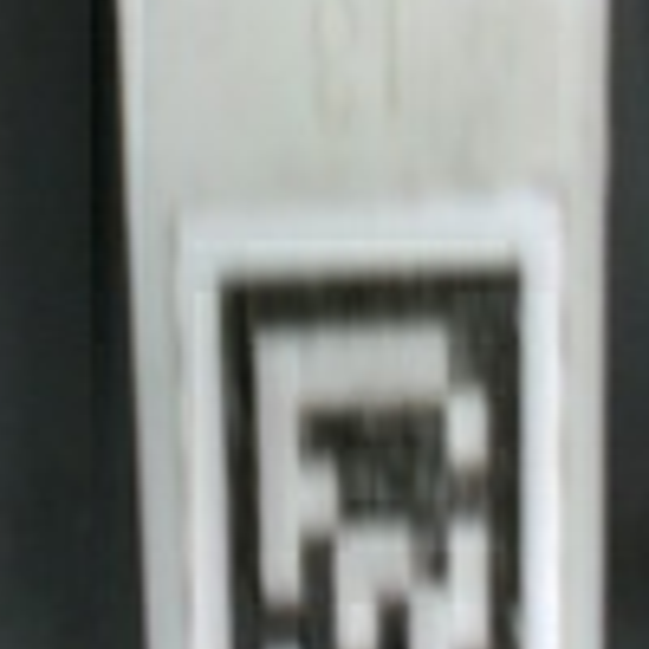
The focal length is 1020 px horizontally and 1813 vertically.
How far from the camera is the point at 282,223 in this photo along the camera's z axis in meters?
0.06

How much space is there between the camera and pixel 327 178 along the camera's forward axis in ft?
0.20

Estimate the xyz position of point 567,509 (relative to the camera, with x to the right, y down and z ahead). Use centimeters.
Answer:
(1.5, 0.7, 6.6)

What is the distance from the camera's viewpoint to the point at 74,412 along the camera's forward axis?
0.10 m

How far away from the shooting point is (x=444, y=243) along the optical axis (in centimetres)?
6.3

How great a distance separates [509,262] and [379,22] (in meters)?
0.01

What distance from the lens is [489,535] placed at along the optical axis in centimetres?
6.6

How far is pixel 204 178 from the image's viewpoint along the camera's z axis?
6.2cm

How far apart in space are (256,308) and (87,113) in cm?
3.4

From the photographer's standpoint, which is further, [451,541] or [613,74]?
[613,74]

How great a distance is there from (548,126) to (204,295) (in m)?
0.02

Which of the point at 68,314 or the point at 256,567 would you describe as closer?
the point at 256,567

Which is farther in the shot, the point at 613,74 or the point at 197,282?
the point at 613,74

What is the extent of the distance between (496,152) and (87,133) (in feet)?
0.14

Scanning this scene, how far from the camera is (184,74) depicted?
0.200ft

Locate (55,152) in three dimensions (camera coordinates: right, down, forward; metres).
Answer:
(-0.024, -0.009, 0.092)

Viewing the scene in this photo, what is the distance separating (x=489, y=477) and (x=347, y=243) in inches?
0.49

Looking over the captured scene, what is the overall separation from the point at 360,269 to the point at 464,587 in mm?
14

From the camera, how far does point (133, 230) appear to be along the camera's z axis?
0.208ft

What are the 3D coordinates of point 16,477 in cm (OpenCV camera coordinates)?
(-2.9, 0.8, 9.8)

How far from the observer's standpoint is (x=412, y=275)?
63 mm
